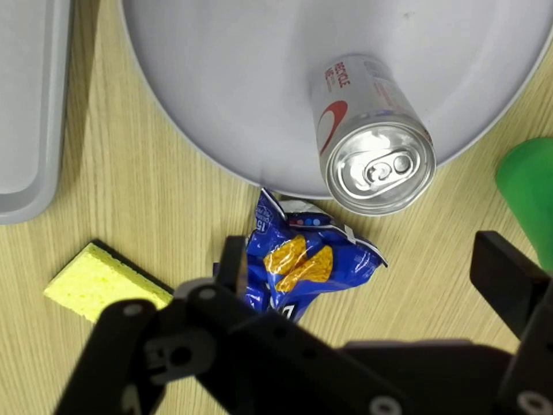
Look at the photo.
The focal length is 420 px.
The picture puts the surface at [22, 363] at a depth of 45.6 centimetres.
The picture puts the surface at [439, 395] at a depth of 8.0 centimetres.
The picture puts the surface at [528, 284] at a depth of 12.3 centimetres.
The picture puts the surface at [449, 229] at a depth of 35.9 centimetres.
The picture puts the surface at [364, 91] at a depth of 21.9 centimetres.
